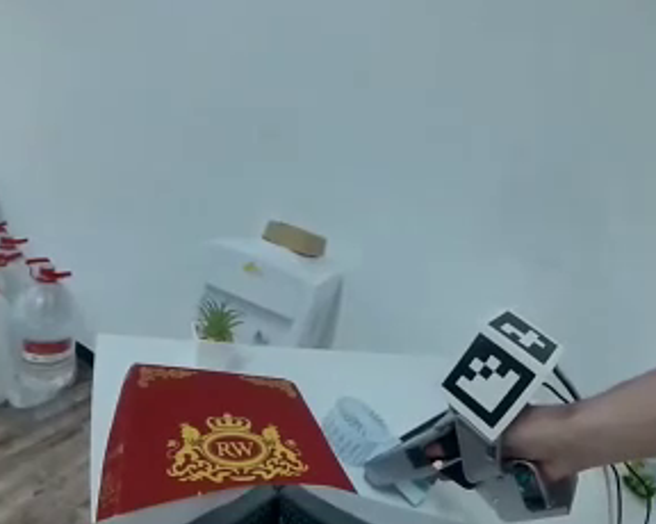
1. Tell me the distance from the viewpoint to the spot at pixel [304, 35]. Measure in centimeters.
101.0 centimetres
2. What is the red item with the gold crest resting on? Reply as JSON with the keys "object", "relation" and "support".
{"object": "red item with gold crest", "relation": "on", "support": "white table"}
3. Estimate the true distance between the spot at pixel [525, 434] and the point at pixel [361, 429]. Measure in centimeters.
16.0 centimetres
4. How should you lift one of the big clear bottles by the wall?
By its handle, keeping it upright.
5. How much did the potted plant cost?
Can't tell from the photo.
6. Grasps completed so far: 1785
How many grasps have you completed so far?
I have completed 1785 grasps so far.
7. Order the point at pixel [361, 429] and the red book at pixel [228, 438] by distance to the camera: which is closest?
the red book
